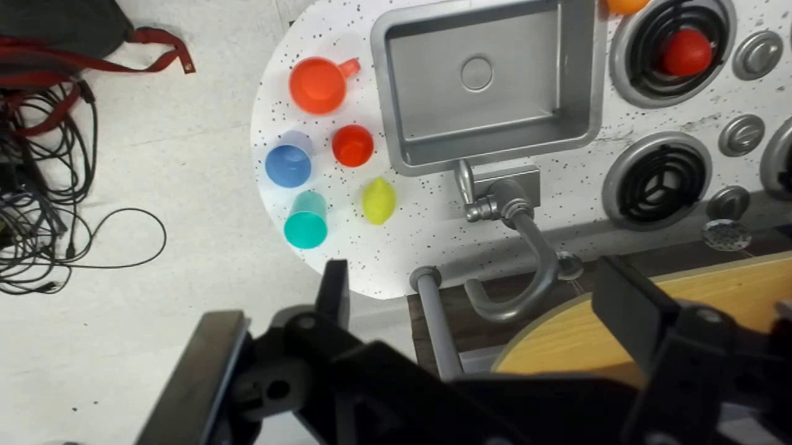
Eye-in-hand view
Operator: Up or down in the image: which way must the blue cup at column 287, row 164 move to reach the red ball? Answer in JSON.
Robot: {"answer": "up"}
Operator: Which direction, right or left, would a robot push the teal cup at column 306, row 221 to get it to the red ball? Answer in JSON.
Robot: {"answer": "right"}
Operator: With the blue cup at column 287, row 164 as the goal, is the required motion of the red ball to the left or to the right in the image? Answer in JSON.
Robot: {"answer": "left"}
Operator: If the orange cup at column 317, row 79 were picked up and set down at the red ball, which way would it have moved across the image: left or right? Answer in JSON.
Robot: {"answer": "right"}
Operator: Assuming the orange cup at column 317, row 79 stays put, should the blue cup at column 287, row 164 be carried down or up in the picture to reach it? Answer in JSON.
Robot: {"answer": "up"}
